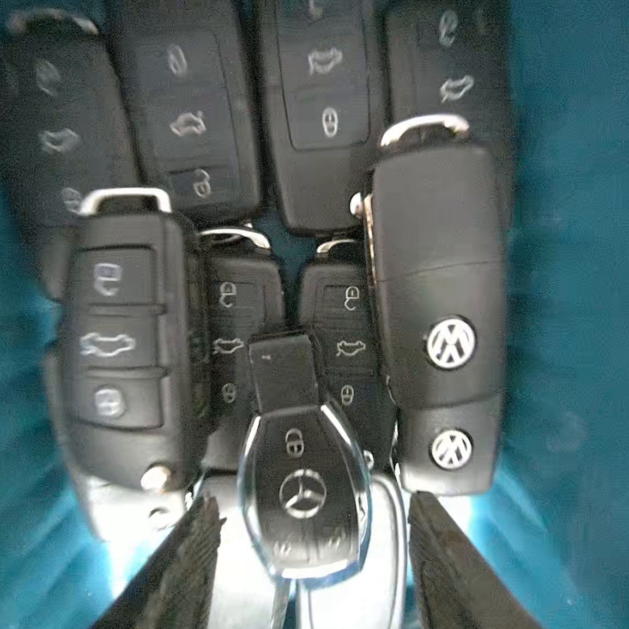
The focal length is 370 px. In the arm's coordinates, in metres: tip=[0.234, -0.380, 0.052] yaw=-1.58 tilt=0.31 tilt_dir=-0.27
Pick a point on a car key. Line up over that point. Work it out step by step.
Car key: at (304, 497)
Where the gripper would land: (314, 521)
Gap right in the image: about -0.003 m
Gap up in the image: about 0.008 m
Image right, in the arm's axes = (cos(yaw), sin(yaw)) = (cos(-1.58), sin(-1.58)) = (-0.009, -1.000)
Image up, in the arm's axes = (-sin(yaw), cos(yaw)) = (1.000, -0.009)
Move = gap right * image right + gap up * image up = -0.003 * (-0.009, -1.000) + 0.008 * (1.000, -0.009) = (0.008, 0.003) m
Goal = tip + move = (0.234, -0.380) + (0.008, 0.003) = (0.242, -0.377) m
Length of the move = sqrt(0.008^2 + 0.003^2) = 0.009 m
Already lined up (within 0.02 m)? 0.009 < 0.02, so yes
